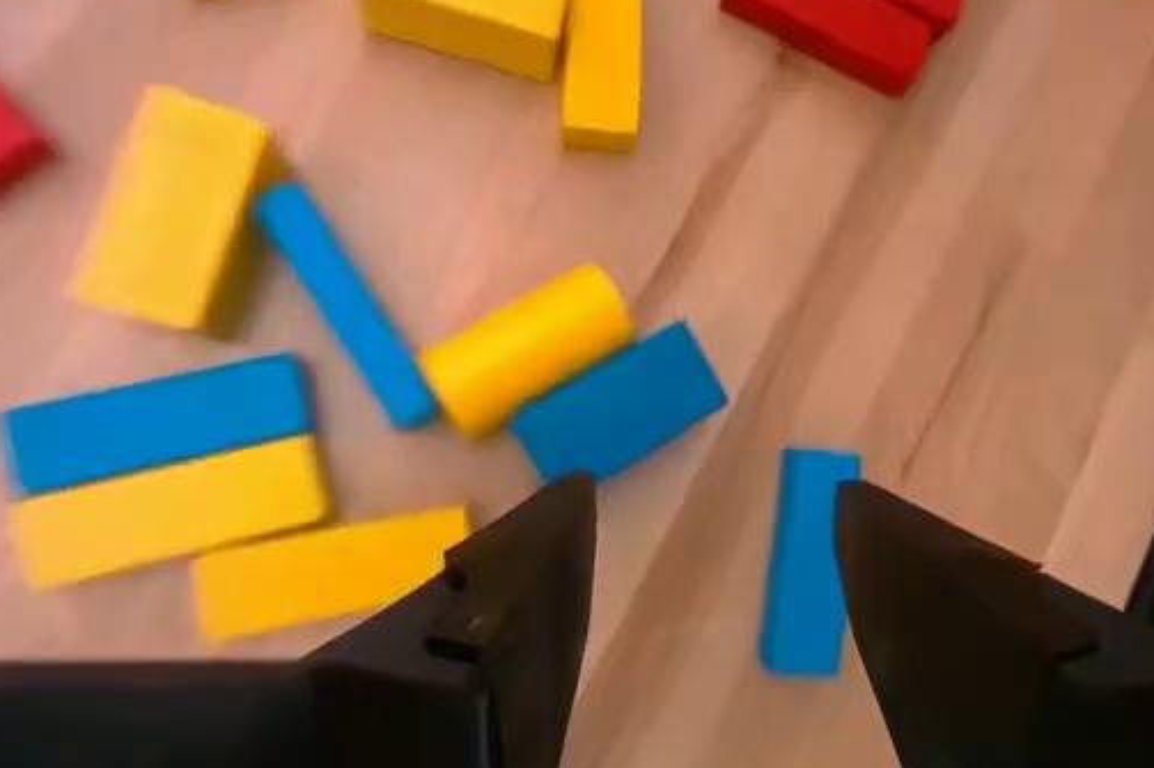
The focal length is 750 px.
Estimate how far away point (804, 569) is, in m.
0.248
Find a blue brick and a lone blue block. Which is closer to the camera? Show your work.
Blue brick: at (618, 402), depth ~ 22.2 cm
Lone blue block: at (811, 555), depth ~ 24.9 cm
Comparison: 22.2 < 24.9
Closer to the camera: blue brick
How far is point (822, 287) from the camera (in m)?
0.270
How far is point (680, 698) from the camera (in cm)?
25.1
